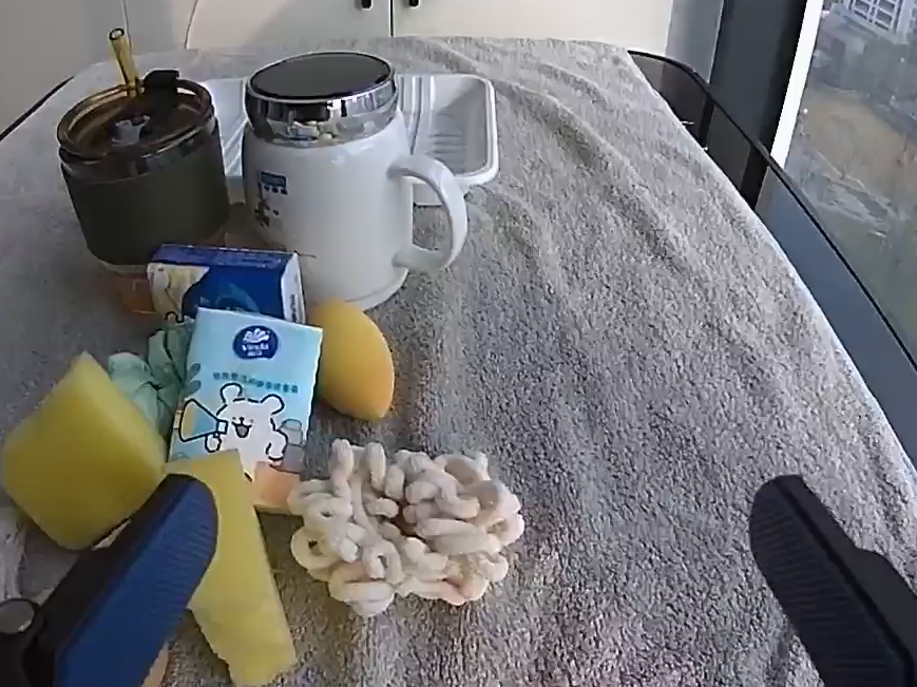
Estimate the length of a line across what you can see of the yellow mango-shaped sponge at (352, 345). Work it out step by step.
Real span ≈ 5.3 cm
Endpoints: (347, 304), (362, 421)
Apparent span = √((362 - 347)² + (421 - 304)²) = 118 px
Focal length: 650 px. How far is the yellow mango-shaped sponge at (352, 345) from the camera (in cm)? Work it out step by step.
Depth = focal length · real span / apparent span = 650 · 5.3 / 118 = 29.2 cm
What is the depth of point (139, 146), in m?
0.268
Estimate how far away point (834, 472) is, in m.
0.265
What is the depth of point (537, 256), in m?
0.382
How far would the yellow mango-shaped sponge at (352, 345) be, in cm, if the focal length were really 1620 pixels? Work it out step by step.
Depth = focal length · real span / apparent span = 1620 · 5.3 / 118 = 72.8 cm
